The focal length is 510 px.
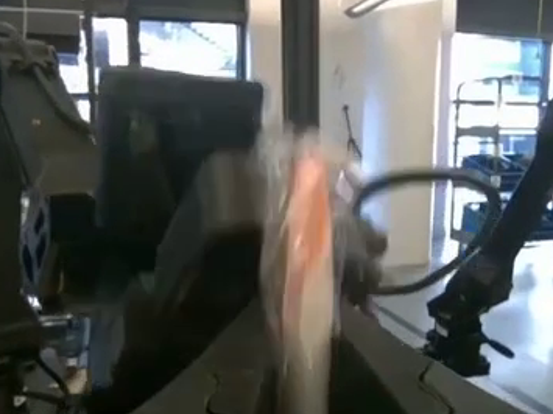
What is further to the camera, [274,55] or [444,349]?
[274,55]

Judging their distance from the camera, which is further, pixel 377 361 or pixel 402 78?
pixel 402 78

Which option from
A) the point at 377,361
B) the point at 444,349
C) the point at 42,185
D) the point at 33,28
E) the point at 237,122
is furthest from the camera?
the point at 33,28

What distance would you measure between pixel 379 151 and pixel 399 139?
20.5 centimetres

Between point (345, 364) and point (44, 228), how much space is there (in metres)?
0.18

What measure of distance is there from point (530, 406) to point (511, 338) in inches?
34.42

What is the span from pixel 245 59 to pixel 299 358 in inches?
181.21

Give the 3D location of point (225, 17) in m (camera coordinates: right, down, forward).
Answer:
(-0.452, -1.645, 4.452)

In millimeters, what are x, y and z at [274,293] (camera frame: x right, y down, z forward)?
(0, 15, 88)

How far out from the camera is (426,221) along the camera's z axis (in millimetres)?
4339

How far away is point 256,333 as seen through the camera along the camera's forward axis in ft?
0.27

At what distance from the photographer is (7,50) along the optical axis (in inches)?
13.45

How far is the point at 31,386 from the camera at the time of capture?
0.57 meters

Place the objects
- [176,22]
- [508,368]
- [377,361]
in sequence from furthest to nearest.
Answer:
[176,22]
[508,368]
[377,361]

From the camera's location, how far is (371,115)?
4.61 metres

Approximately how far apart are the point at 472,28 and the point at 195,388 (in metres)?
5.39

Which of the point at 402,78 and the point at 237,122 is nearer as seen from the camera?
the point at 237,122

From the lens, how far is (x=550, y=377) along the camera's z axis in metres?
2.58

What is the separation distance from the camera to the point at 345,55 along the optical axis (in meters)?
4.62

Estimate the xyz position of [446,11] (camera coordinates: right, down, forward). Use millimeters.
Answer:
(1445, -1665, 4424)

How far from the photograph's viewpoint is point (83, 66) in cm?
410.5

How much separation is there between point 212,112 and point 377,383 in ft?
0.42

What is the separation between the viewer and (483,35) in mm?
4864
